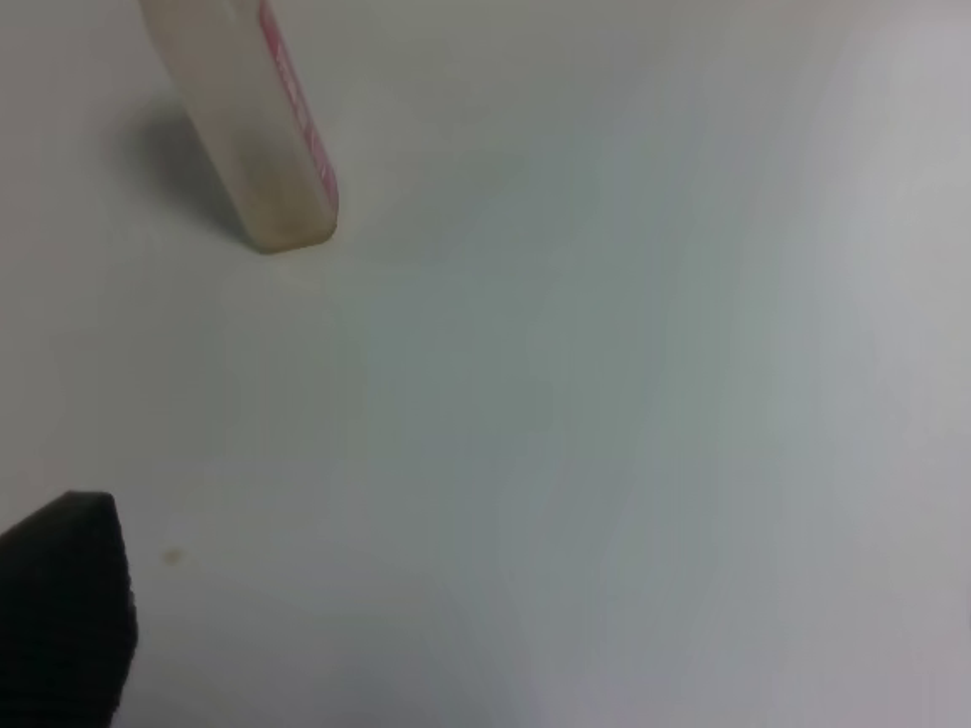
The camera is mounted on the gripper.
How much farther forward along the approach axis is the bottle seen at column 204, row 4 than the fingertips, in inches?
9.7 inches
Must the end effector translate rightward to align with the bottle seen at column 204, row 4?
no
